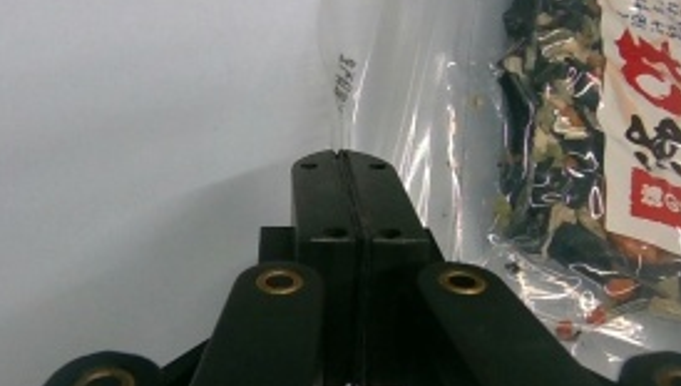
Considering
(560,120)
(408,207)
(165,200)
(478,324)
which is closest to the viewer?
(478,324)

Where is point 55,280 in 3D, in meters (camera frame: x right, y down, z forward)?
(-0.052, 0.016, 0.093)

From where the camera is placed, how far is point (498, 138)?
130mm

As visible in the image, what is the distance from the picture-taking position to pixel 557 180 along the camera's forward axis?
5.10 inches

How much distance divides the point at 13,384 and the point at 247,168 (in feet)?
0.199

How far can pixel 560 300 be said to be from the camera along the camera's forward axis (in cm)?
11.7

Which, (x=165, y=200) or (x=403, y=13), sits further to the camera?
(x=403, y=13)

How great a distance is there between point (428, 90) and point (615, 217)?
5.2 cm

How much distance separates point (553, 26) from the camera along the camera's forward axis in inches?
6.04

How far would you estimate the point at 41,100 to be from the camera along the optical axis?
108mm

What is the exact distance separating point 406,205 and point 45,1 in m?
0.094

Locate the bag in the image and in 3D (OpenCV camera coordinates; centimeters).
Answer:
[649, 135], at (7.9, -1.5, 14.5)

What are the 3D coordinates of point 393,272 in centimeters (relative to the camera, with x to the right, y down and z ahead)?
(0.8, 1.2, 7.8)

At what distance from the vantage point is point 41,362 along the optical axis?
8.7cm

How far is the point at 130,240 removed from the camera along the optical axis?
3.99 inches

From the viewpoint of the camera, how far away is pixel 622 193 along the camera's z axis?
133mm
